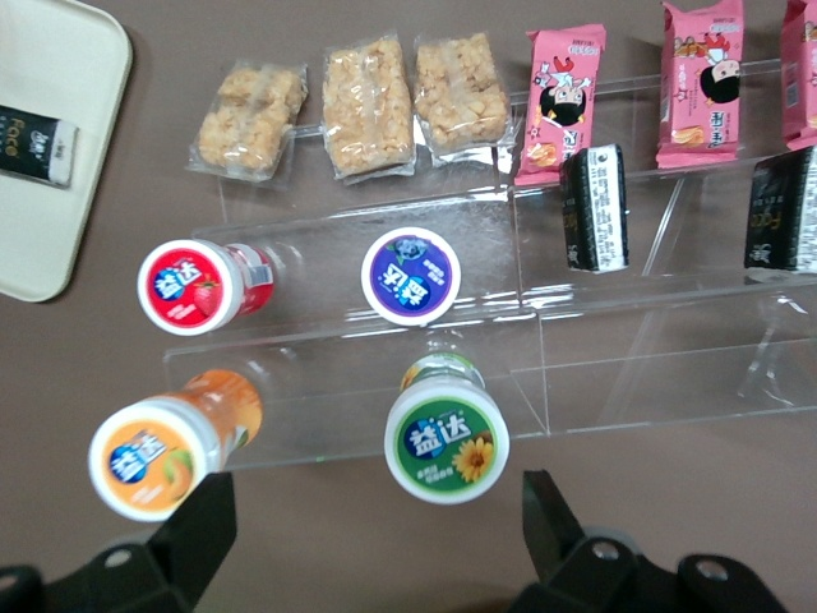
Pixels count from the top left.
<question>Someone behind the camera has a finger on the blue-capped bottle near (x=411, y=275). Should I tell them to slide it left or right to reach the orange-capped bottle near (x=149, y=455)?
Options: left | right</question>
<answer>left</answer>
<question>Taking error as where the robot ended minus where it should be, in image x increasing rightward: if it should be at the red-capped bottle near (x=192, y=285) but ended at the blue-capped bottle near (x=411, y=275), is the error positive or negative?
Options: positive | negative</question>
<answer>positive</answer>
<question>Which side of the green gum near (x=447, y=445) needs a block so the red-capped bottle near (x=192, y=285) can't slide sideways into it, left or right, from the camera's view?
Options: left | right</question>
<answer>left</answer>
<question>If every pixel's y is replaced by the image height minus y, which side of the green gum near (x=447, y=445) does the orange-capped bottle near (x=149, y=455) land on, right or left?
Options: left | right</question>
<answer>left</answer>
